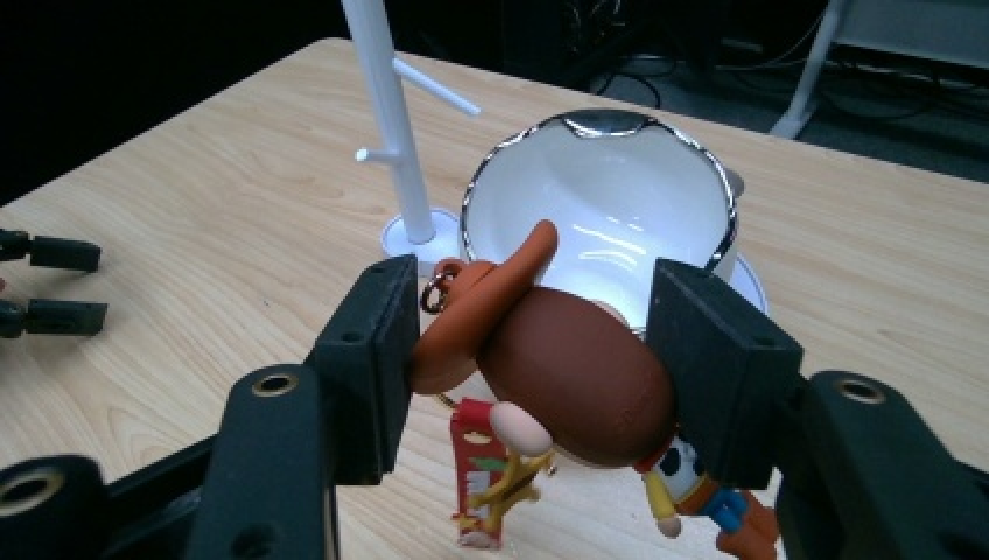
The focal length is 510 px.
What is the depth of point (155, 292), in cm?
37.1
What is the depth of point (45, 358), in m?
0.339
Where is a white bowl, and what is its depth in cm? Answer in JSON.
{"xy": [602, 171], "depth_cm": 29.6}
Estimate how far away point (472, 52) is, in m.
1.627
